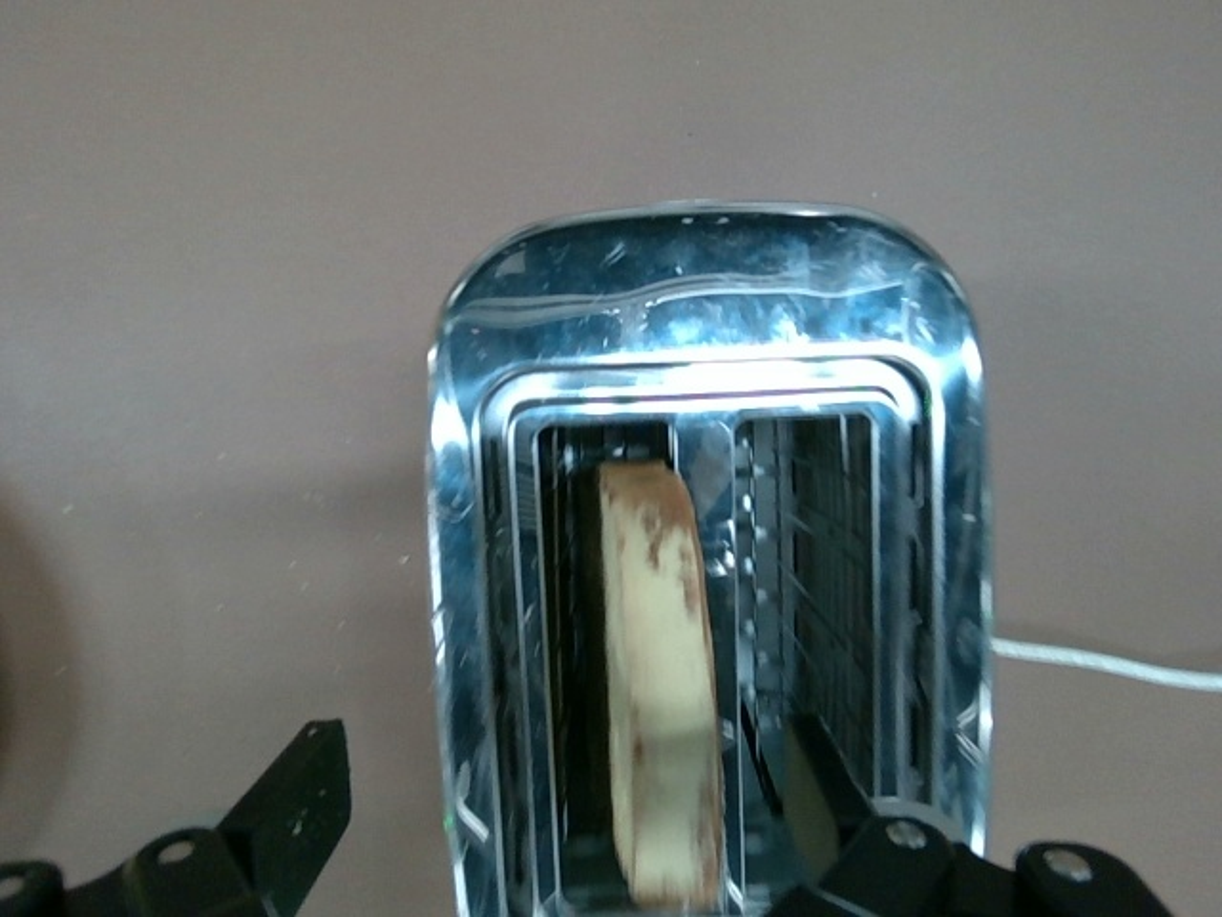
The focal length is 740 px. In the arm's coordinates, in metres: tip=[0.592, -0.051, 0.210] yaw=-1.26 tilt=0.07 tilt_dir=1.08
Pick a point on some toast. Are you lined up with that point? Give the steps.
Toast: at (663, 690)
Spot straight below the gripper: (584, 657)
Gap right in the image: about 0.022 m
Gap up in the image: about 0.013 m, after correcting for the viewing angle (in raw pixels, the point is below the landing spot)
Image right, in the arm's axes = (cos(yaw), sin(yaw)) = (cos(-1.26), sin(-1.26)) = (0.306, -0.952)
Image up, in the arm's axes = (-sin(yaw), cos(yaw)) = (0.952, 0.306)
Move = gap right * image right + gap up * image up = 0.022 * (0.306, -0.952) + 0.013 * (0.952, 0.306) = (0.019, -0.017) m
New position = tip + move = (0.592, -0.051) + (0.019, -0.017) = (0.611, -0.068) m
Length of the move = sqrt(0.019^2 + (-0.017)^2) = 0.025 m
Lined up (within 0.02 m)? 0.025 >= 0.02, so no
